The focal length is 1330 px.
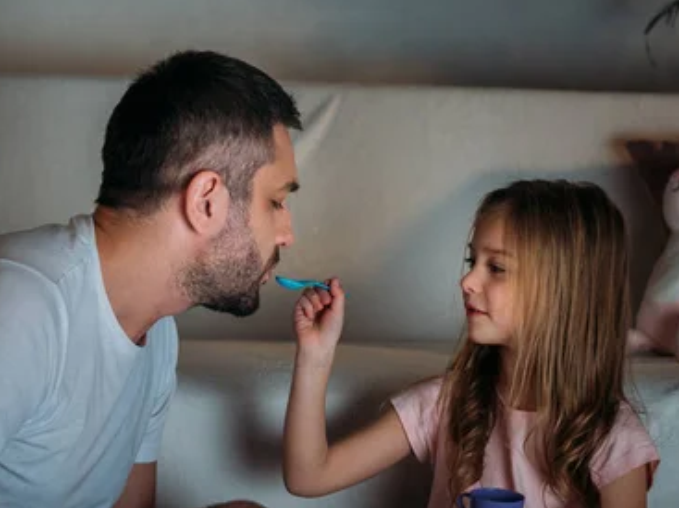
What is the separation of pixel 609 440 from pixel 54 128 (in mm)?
1249

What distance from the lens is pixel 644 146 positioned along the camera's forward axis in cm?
241

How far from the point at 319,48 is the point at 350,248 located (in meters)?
0.56

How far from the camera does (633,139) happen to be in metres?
2.47

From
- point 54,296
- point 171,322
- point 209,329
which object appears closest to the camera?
point 54,296

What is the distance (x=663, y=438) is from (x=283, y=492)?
19.7 inches

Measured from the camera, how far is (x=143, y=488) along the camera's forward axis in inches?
60.9

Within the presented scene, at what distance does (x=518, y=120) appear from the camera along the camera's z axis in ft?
8.09

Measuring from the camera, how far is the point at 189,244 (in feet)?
4.40

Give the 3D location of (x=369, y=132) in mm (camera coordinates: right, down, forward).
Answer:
(54, -223, 2435)

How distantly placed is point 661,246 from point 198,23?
1.03 metres

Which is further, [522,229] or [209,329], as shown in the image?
[209,329]

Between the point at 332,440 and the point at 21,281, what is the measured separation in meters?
0.69

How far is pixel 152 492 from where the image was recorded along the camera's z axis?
157 centimetres

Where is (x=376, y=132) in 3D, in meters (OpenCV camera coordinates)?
(0.07, -0.22, 2.44)

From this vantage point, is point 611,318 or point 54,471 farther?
point 611,318

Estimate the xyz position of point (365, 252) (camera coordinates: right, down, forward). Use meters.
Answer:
(0.05, 0.00, 2.41)

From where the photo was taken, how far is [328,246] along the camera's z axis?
7.88 feet

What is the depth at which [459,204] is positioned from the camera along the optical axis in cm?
243

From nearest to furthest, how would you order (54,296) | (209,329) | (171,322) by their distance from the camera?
(54,296), (171,322), (209,329)

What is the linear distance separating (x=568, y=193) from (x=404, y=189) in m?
0.83

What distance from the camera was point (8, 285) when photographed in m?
1.15

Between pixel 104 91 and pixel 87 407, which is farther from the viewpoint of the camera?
pixel 104 91
